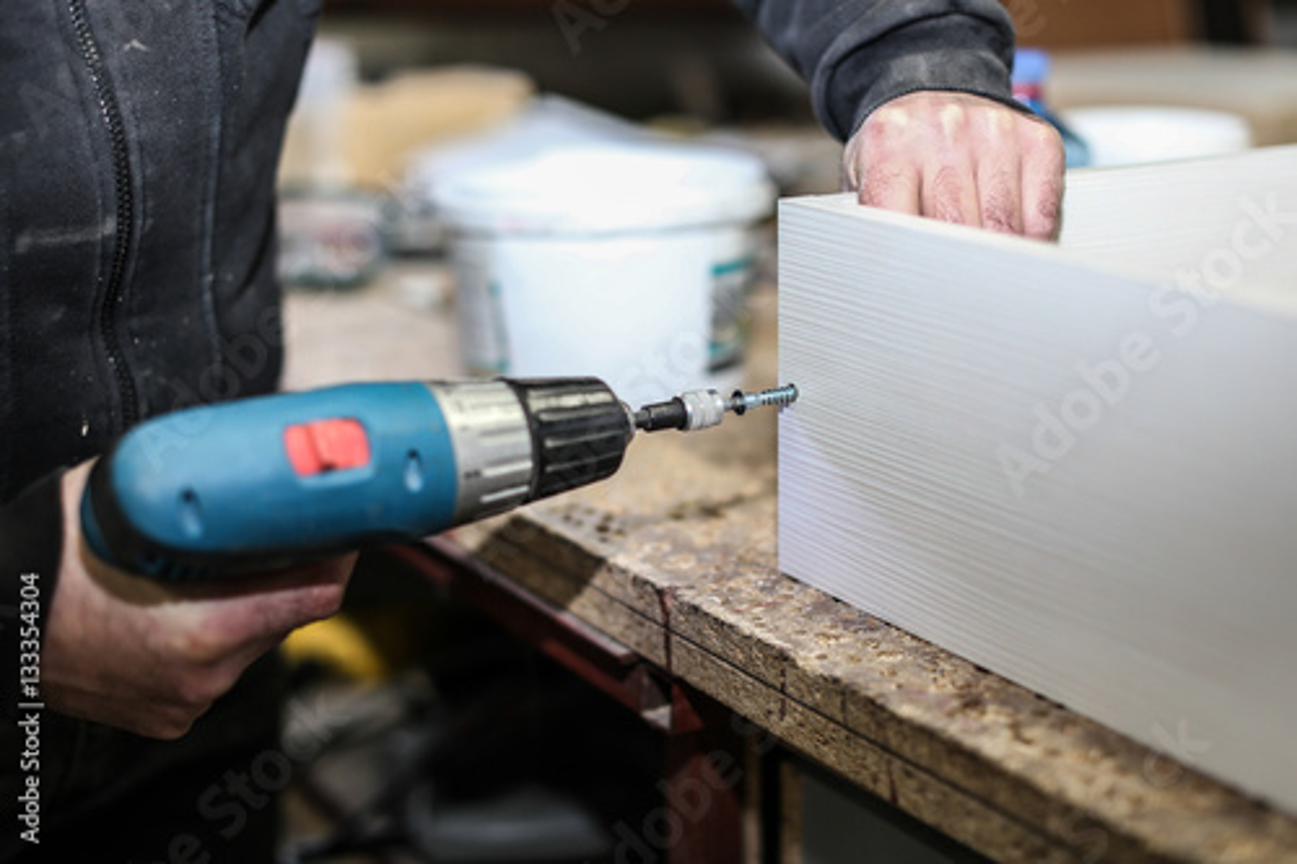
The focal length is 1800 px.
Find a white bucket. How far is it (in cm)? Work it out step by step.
Pixel: (608, 263)
Edges: (457, 268), (753, 260)
Span in the image = √((753 − 457)² + (268 − 260)²) = 296 px
Actual span ≈ 25.3 cm
Distance from the camera = focal length × actual span / span in the image = 1800 × 25.3 / 296 = 153.9 cm
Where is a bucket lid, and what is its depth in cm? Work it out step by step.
Pixel: (608, 190)
Edges: (434, 198), (769, 182)
Span in the image = √((769 − 434)² + (198 − 182)²) = 335 px
Actual span ≈ 28.8 cm
Distance from the camera = focal length × actual span / span in the image = 1800 × 28.8 / 335 = 154.7 cm
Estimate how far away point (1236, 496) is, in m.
0.978
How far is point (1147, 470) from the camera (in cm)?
101.1
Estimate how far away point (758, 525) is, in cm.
134.4
